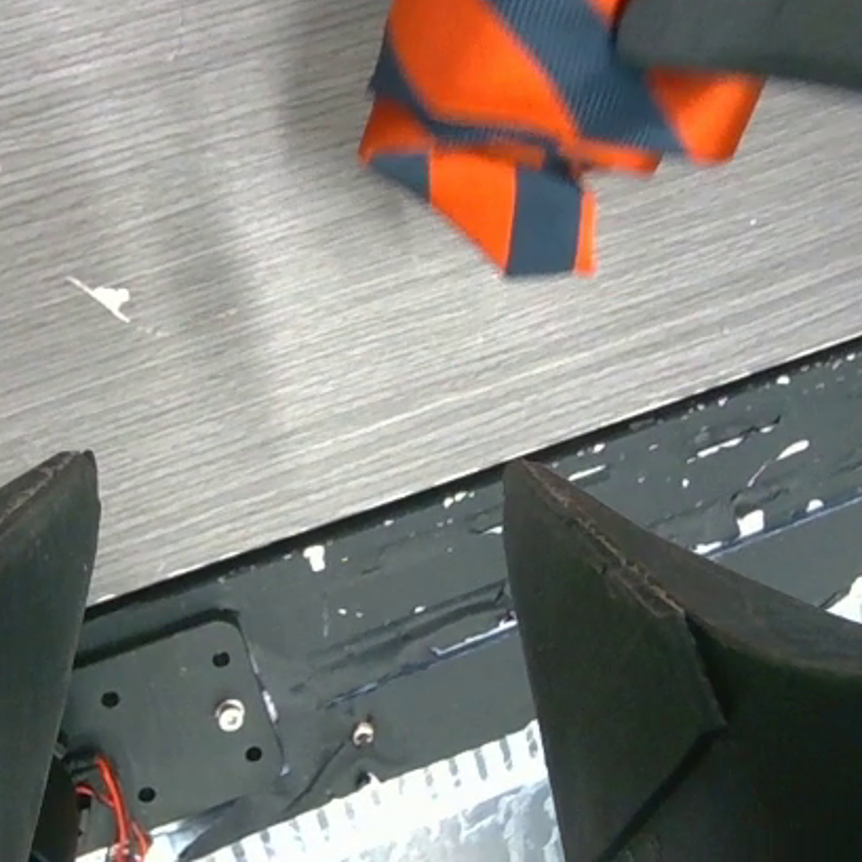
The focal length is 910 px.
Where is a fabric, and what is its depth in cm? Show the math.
Pixel: (515, 108)
Edge pixels: (389, 18), (751, 107)
Size in pixels = sqrt((751 - 389)^2 + (107 - 18)^2) = 373 px
Real size ≈ 8.3 cm
Depth = focal length * real size / size in pixels = 910 * 8.3 / 373 = 20.2 cm
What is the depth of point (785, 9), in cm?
17.8
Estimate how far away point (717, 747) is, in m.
0.071
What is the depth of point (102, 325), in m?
0.299
